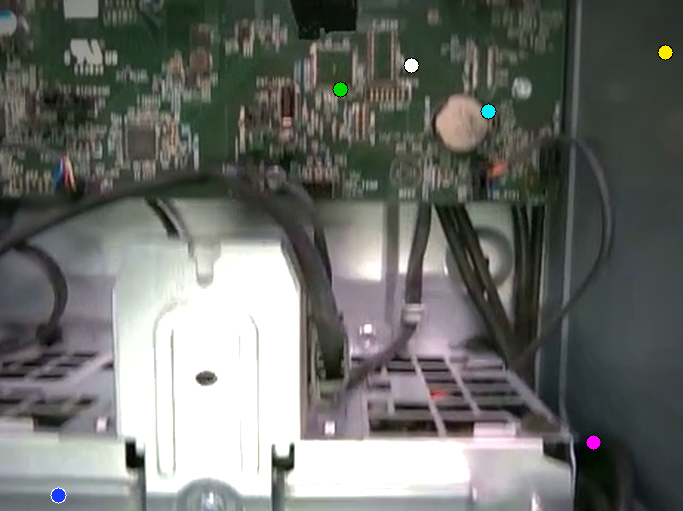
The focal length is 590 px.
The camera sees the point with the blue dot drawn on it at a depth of 16 centimeters.
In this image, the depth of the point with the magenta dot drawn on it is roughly 20 centimeters.
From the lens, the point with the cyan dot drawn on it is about 22 centimeters away.
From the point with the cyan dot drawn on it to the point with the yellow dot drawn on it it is 8 centimeters.
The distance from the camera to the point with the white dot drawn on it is 22 centimeters.
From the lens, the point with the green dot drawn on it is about 22 centimeters away.
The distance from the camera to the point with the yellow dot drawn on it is 15 centimeters.
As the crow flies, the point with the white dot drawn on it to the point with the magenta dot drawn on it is 15 centimeters.
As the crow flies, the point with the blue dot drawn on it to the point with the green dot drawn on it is 16 centimeters.
